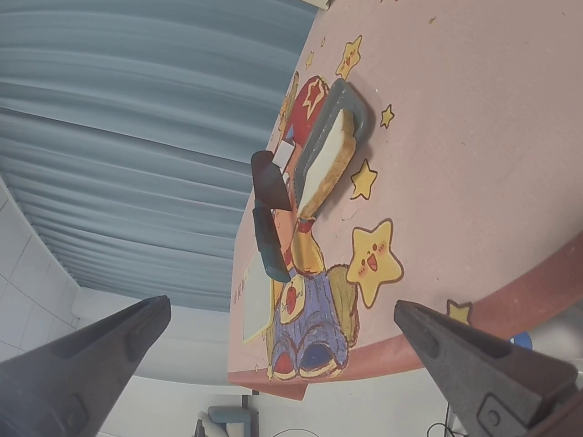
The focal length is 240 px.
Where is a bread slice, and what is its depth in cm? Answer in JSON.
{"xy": [325, 171], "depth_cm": 21.0}
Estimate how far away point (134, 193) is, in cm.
147.3
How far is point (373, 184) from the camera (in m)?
0.18
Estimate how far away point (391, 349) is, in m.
0.12
